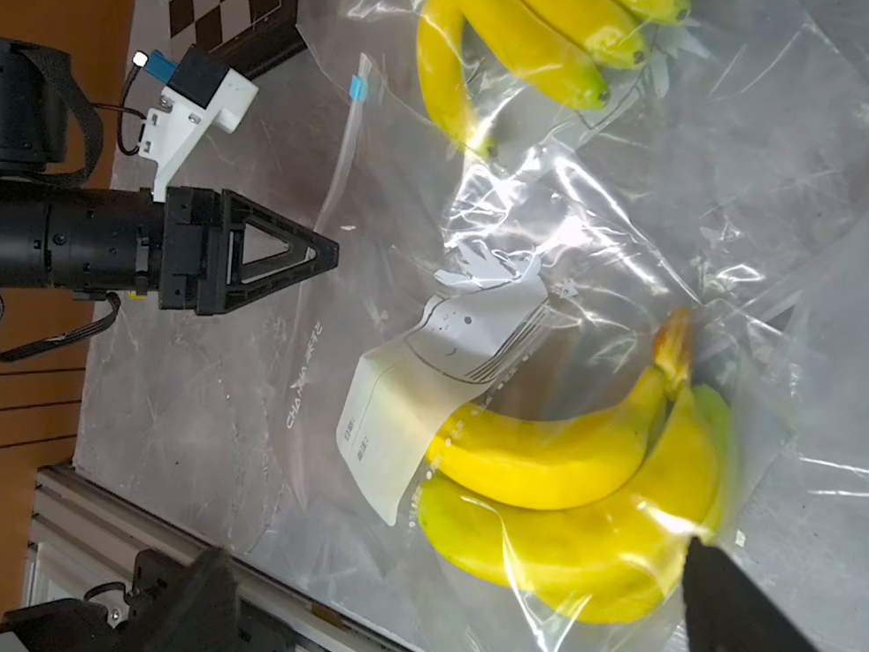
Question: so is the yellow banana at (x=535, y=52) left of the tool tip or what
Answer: No

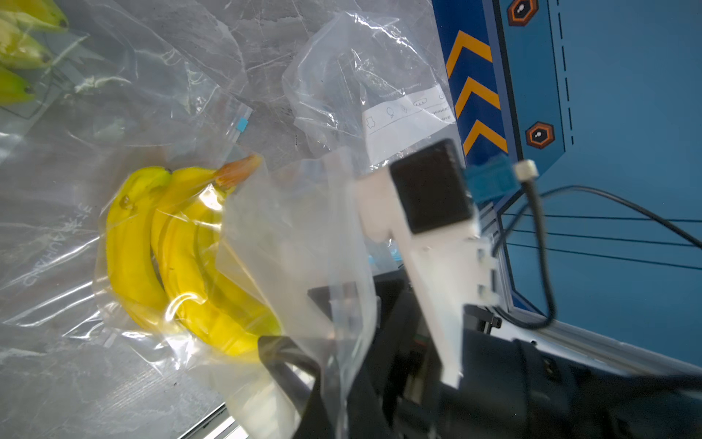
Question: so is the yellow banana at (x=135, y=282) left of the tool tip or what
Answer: Yes

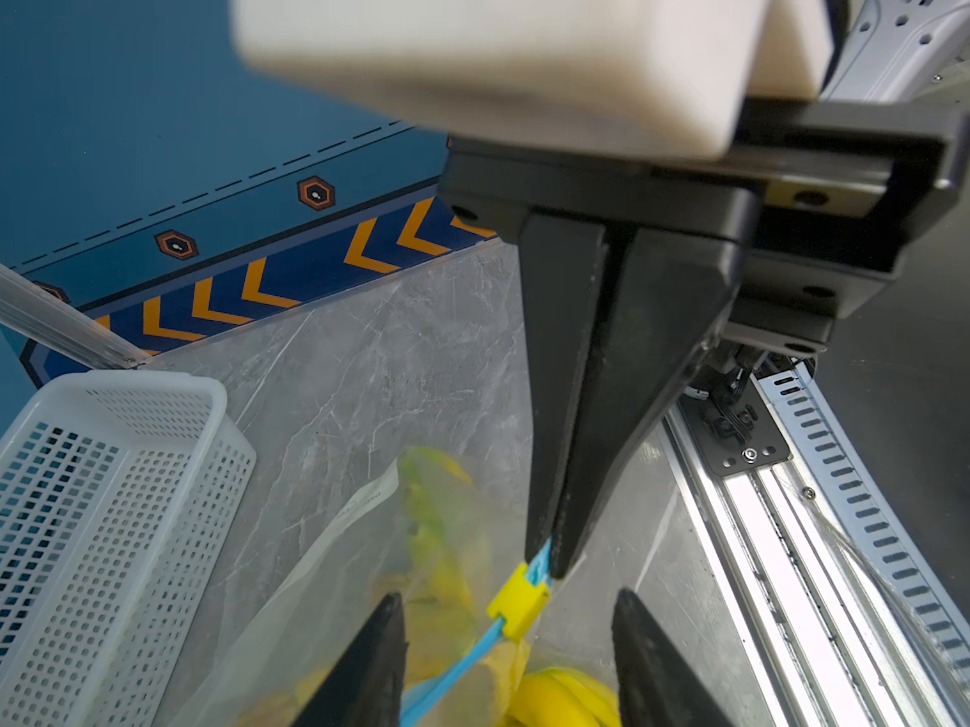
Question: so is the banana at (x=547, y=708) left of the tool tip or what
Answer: No

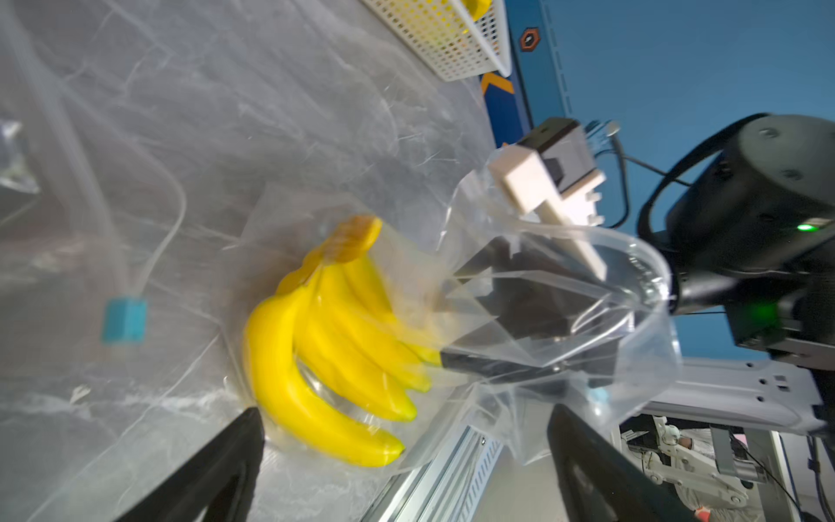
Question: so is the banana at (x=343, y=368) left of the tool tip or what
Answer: Yes

